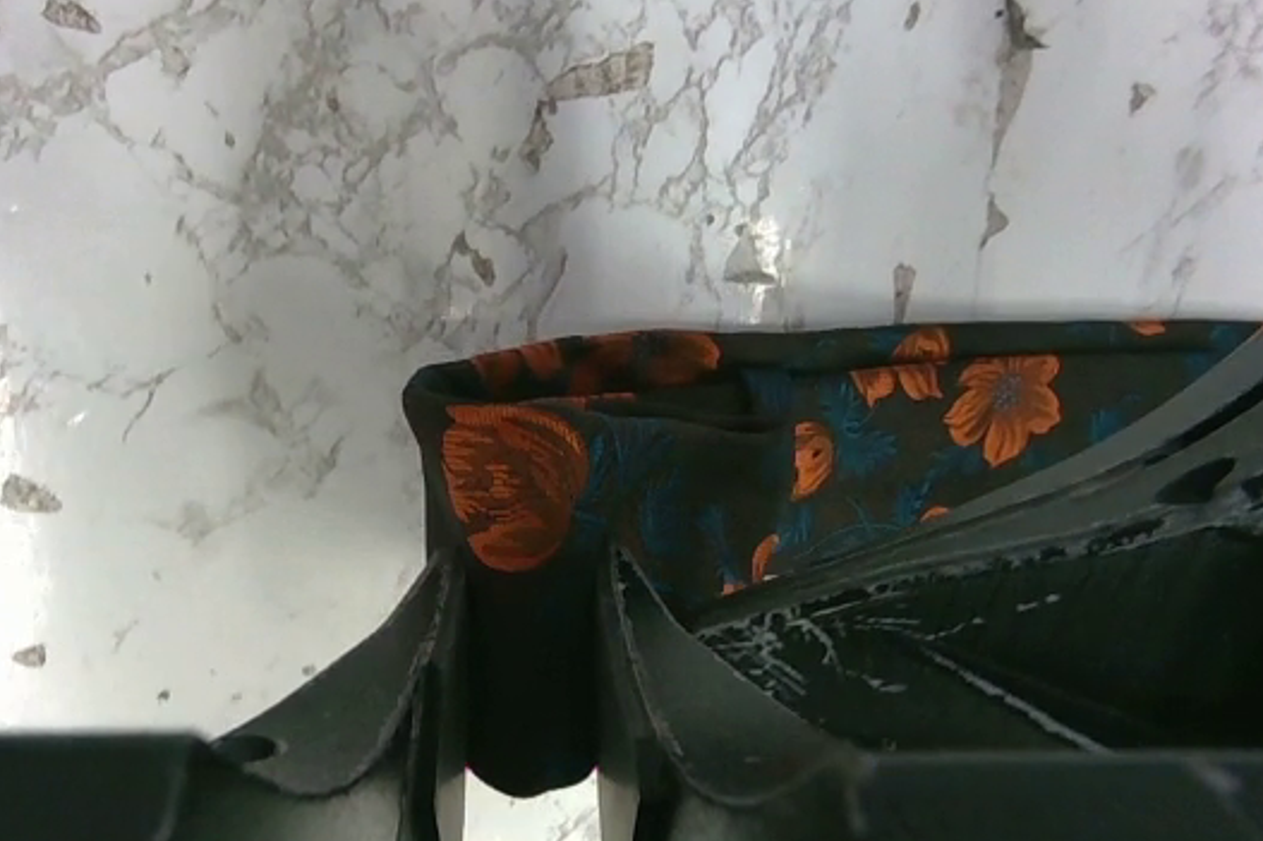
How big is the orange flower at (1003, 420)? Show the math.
Actual size ≈ 2.8 cm
Edges: (1000, 357), (1005, 460)
Apparent size = sqrt((1005 - 1000)^2 + (460 - 357)^2) = 103 px
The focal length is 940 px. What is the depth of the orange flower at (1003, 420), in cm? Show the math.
Distance = focal length * actual size / apparent size = 940 * 2.8 / 103 = 25.6 cm
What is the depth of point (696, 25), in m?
0.21
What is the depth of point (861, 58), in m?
0.23
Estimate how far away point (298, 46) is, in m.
0.18
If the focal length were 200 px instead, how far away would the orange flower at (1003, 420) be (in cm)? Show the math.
Distance = focal length * actual size / apparent size = 200 * 2.8 / 103 = 5.4 cm
